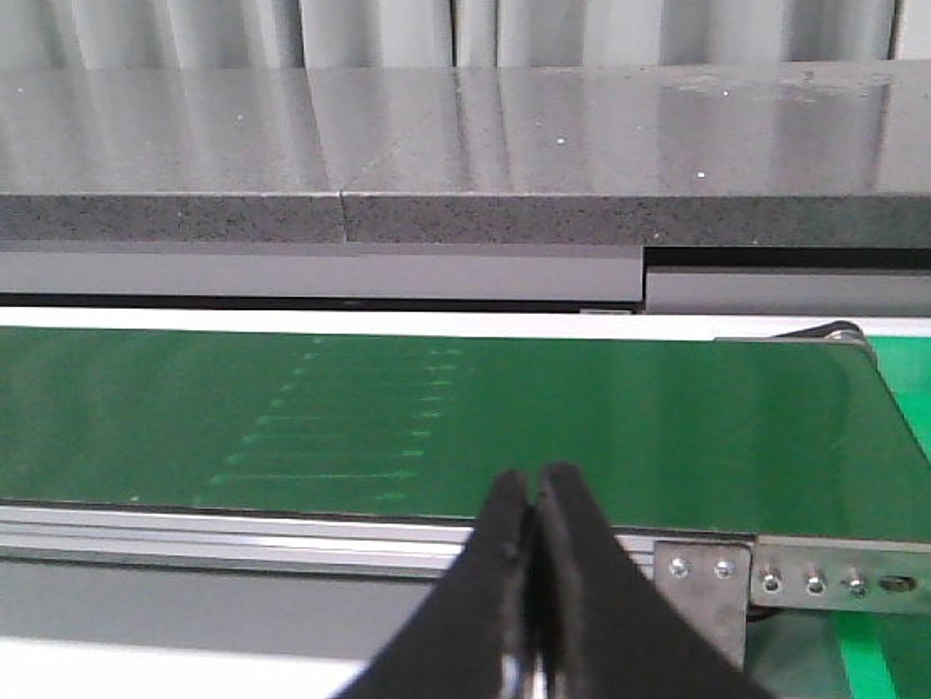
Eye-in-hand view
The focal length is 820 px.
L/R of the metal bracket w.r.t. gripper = right
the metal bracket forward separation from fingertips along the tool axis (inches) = 5.7
